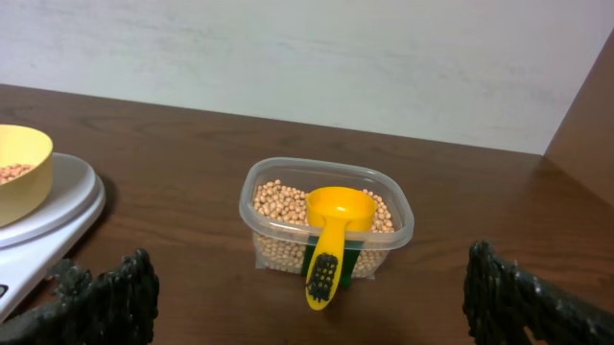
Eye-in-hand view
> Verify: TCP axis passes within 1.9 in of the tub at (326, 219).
no
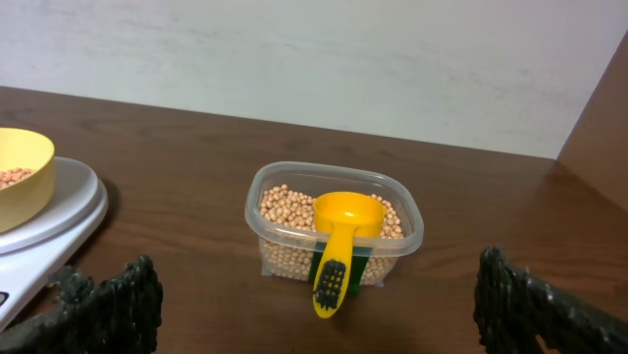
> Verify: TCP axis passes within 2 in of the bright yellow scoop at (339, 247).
no
